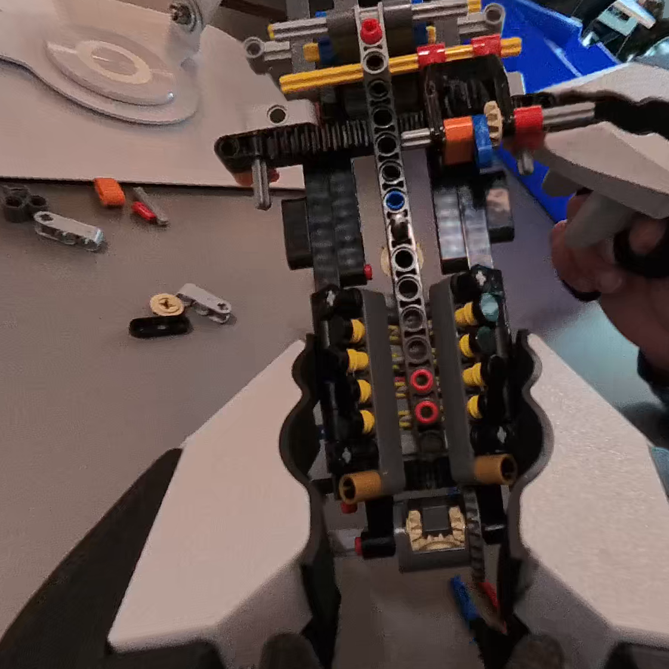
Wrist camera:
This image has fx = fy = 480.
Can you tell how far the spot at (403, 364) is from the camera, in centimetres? 12.5
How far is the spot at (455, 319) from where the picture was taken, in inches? 4.8
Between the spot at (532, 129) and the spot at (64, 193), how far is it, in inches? 8.3
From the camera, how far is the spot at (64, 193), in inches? 10.0
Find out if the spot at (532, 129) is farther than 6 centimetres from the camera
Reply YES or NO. YES
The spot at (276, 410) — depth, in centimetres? 10.3
